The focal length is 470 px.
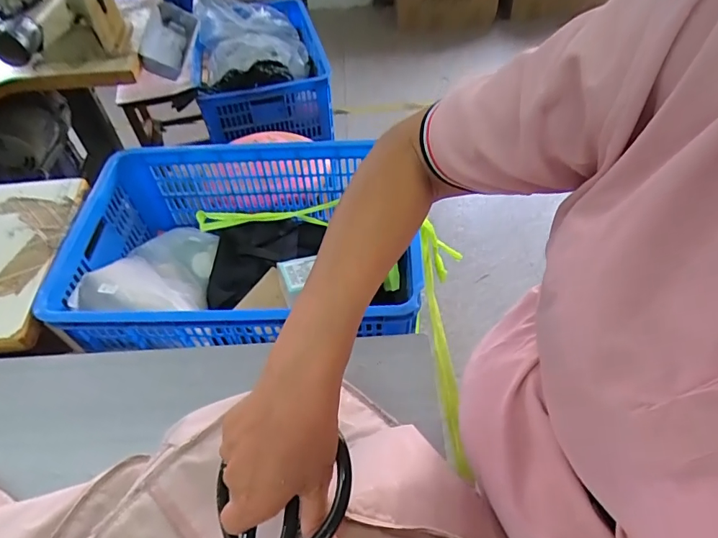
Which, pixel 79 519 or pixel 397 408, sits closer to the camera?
pixel 79 519

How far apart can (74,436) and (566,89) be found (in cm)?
65.2

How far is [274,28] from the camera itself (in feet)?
4.969

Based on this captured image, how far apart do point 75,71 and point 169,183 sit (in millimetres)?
417

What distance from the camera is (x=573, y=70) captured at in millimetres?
250

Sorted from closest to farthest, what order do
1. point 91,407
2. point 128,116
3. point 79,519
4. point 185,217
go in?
point 79,519 < point 91,407 < point 185,217 < point 128,116

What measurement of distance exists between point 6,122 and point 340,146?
2.845 ft

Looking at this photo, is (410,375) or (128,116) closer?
(410,375)

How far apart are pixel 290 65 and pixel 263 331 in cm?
102.2

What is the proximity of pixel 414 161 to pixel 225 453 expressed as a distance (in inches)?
9.86

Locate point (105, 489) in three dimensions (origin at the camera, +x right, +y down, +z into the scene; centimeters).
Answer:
(-27.5, 23.9, 51.2)

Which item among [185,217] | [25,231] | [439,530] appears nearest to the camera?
[439,530]

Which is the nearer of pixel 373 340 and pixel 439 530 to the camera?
pixel 439 530

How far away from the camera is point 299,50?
5.007ft

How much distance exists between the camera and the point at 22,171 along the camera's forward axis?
1254 millimetres

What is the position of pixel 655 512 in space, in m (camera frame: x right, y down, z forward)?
(0.157, 0.129, 0.250)

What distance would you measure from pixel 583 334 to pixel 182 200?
0.927 metres

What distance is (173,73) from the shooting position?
120.8 cm

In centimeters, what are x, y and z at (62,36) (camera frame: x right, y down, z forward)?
(-66.7, -52.4, 106.1)

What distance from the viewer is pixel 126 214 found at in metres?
0.941

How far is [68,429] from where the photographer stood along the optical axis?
59.4 centimetres

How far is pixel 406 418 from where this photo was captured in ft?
2.030

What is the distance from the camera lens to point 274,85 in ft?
4.343
